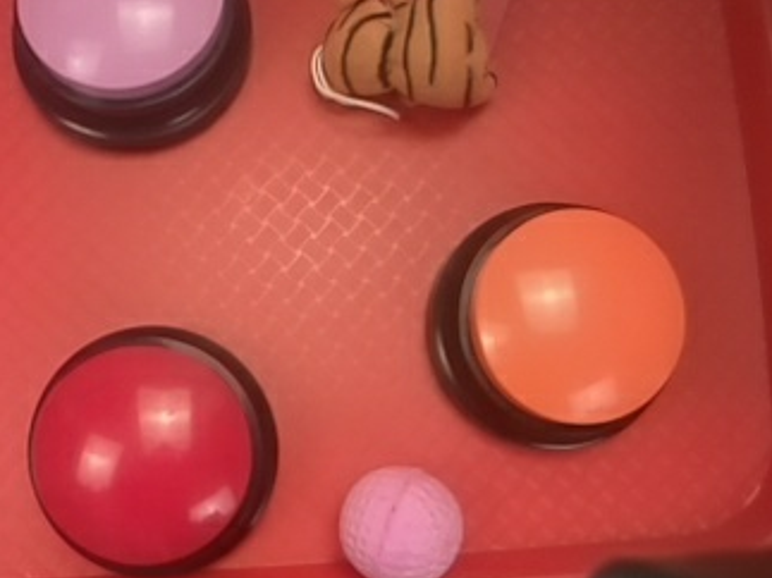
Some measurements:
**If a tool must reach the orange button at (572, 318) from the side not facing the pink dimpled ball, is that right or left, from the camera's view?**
right

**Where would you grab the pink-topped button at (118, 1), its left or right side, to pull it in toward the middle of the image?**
right

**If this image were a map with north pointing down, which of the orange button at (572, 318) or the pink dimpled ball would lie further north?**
the pink dimpled ball

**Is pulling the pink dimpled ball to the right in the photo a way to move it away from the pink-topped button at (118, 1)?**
yes

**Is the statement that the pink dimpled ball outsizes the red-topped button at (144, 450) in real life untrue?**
yes

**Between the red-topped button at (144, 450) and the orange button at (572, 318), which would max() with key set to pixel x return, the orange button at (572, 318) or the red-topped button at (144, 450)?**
the orange button

